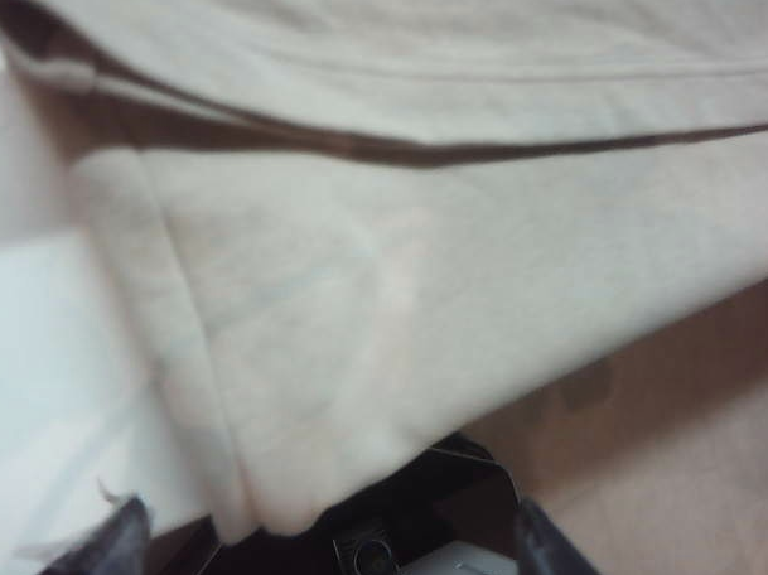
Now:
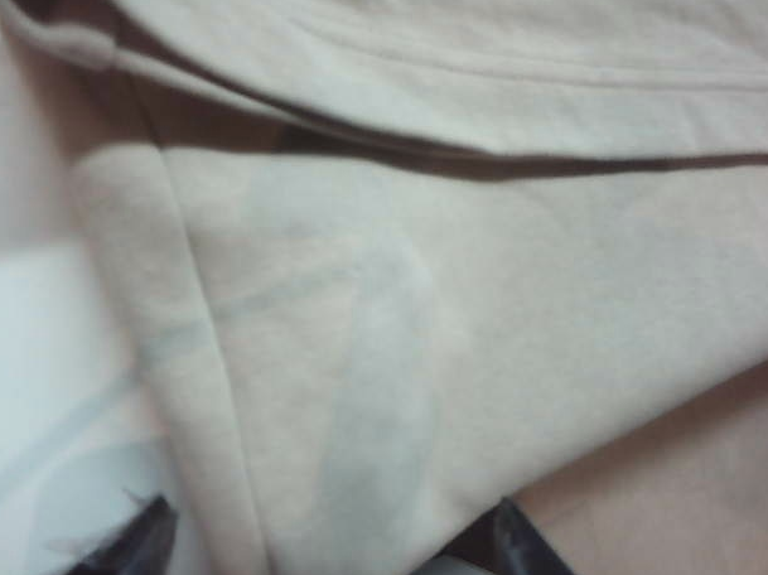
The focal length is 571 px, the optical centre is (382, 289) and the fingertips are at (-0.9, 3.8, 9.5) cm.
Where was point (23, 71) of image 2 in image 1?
[27, 96]
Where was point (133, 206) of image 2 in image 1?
[118, 197]
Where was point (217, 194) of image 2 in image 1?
[187, 186]
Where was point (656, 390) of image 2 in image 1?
[584, 339]
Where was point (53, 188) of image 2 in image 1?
[54, 188]
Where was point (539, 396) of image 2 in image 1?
[478, 347]
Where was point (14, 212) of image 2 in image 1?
[23, 207]
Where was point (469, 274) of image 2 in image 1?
[411, 246]
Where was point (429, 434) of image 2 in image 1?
[379, 379]
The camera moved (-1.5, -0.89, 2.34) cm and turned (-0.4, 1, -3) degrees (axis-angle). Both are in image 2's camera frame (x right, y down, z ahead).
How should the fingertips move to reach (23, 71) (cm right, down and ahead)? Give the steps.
In image 1: (27, 96)
Lens distortion: small
With the camera's turn undone = (27, 96) rotated by (0.4, -1, 3) degrees = (23, 71)
Shift in x = 23 - 23 = 0 px, too small to triangulate
Depth by eye: about 10.2 cm
Right of the camera = (x - centre x) * depth / focal length = (23 - 382) * 10.2 / 571 = -6.4 cm
Down from the camera = (y - centre y) * depth / focal length = (71 - 289) * 10.2 / 571 = -3.9 cm
Offset = (right, down, depth) - fingertips = (-6.4, -3.9, 10.2) - (-0.9, 3.8, 9.5) = (-5.5, -7.7, 0.7) cm
Between the fingers? no
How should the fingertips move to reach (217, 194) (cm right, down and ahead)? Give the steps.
In image 1: (187, 186)
Lens distortion: small
With the camera's turn undone = (187, 186) rotated by (0.4, -1, 3) degrees = (181, 171)
Shift in x = 181 - 217 = -36 px
Pixels from centre = 181 - 382 = -201 px
Depth = (focal length * move right - pixels from centre * move ahead) / shift = (571 * (-1.5) - (-201) * 2.34) / (-36) = (-856.5 - (-470.34)) / (-36) = -386.16 / (-36) = 10.7 cm
Right of the camera = (x - centre x) * depth / focal length = (217 - 382) * 10.7 / 571 = -3.1 cm
Down from the camera = (y - centre y) * depth / focal length = (194 - 289) * 10.7 / 571 = -1.8 cm
Offset = (right, down, depth) - fingertips = (-3.1, -1.8, 10.7) - (-0.9, 3.8, 9.5) = (-2.2, -5.6, 1.2) cm
Between the fingers? no
